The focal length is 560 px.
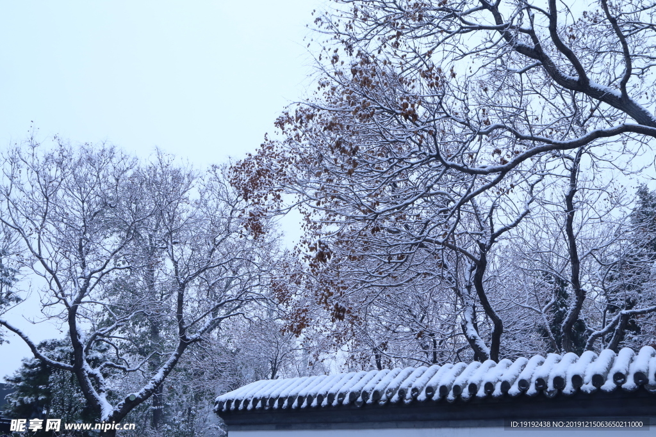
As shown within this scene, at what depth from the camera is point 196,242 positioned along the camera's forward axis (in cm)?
1738

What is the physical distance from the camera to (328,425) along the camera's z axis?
7.06 metres

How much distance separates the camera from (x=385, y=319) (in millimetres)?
14297

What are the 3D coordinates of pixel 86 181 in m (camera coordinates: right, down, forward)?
(-7.24, -1.11, 16.89)

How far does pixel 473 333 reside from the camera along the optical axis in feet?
36.1

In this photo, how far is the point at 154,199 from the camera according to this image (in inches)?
691

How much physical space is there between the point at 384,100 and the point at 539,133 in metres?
2.32

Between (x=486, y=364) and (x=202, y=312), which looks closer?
(x=486, y=364)

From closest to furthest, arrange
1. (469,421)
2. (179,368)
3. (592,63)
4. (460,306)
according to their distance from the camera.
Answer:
(469,421), (592,63), (460,306), (179,368)

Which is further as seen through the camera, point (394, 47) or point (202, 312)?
point (202, 312)

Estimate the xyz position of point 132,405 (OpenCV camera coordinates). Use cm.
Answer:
(-537, 515, 1554)

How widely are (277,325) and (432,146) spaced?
11346 millimetres

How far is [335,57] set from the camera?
27.7 ft

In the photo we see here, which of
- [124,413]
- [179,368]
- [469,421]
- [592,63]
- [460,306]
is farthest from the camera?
[179,368]

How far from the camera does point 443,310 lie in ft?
46.1

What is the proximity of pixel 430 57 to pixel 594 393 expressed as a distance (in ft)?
15.5

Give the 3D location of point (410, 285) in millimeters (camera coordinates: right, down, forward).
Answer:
(1661, 1357, 11383)

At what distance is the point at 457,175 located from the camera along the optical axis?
29.7 feet

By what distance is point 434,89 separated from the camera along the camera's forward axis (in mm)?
7781

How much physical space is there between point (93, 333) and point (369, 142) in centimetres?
1212

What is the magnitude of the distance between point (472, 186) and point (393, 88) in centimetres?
175

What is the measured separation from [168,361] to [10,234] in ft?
19.8

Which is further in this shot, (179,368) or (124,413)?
(179,368)
